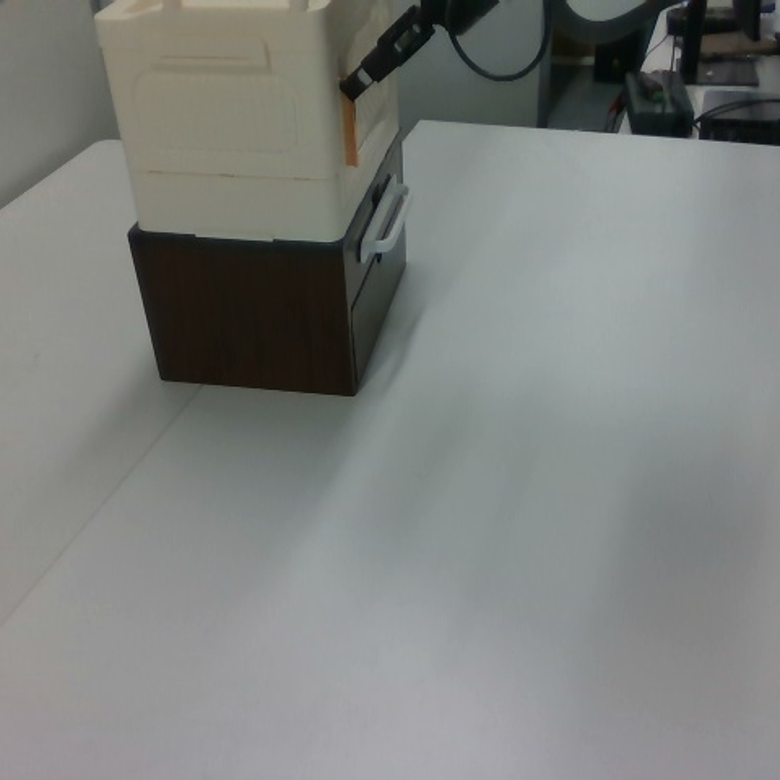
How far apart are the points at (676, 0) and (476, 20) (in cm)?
22.0
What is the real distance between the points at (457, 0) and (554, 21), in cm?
12.6
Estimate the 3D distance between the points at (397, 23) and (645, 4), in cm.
26.7
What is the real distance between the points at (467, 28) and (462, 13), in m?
0.025
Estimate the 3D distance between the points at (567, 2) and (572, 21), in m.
0.017
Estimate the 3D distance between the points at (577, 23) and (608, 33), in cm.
2.7
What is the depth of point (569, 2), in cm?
81.2
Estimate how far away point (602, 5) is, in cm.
80.2
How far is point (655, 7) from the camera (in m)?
0.803
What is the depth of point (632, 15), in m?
0.807
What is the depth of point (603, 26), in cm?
81.6
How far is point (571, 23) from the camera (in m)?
0.827
